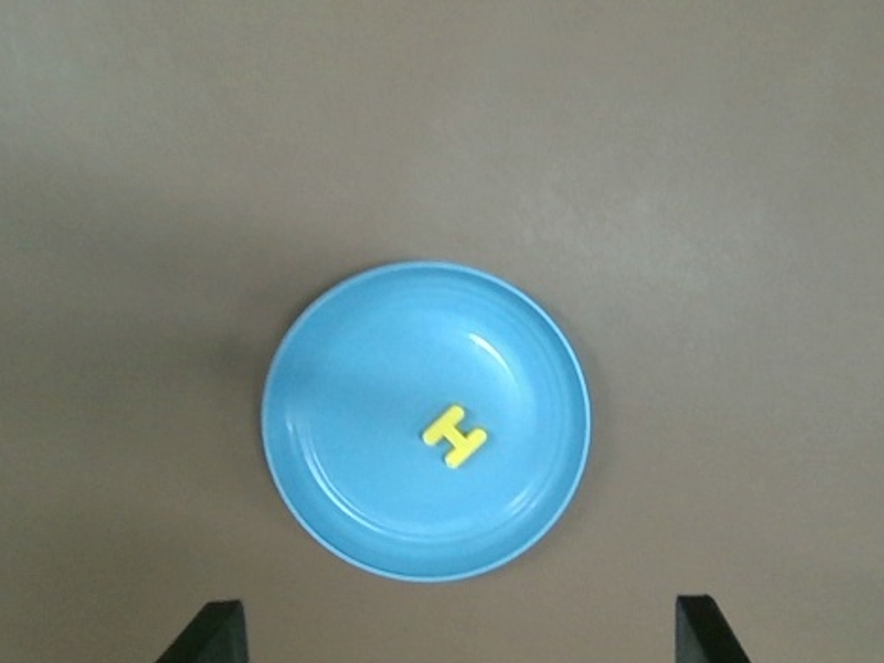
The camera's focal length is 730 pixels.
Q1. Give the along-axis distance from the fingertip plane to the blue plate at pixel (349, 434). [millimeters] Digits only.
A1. 288

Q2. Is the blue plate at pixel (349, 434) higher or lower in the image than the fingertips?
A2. higher

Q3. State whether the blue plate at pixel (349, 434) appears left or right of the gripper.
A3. left

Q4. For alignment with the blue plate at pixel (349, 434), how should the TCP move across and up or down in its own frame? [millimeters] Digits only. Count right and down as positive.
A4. -87, 31

